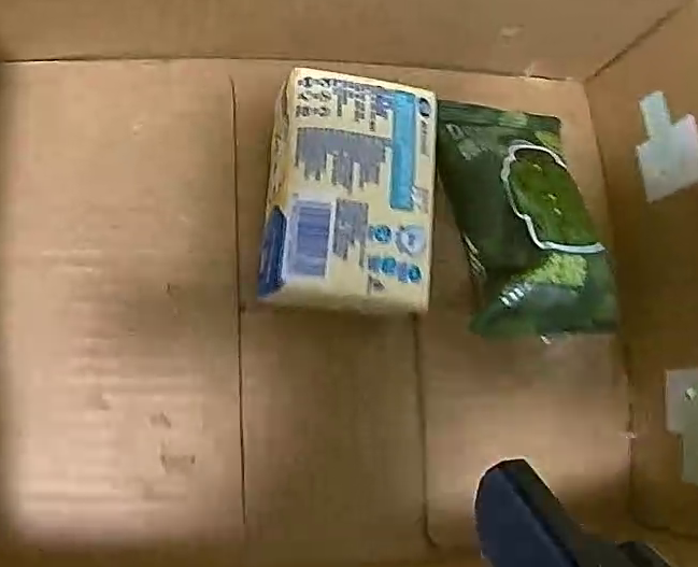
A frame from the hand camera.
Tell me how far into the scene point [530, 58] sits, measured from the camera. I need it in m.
0.305m

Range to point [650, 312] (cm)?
29.6cm

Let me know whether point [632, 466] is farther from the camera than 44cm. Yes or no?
no

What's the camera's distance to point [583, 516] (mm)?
292mm

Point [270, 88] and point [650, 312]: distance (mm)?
207mm

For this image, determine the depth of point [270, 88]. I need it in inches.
11.2in

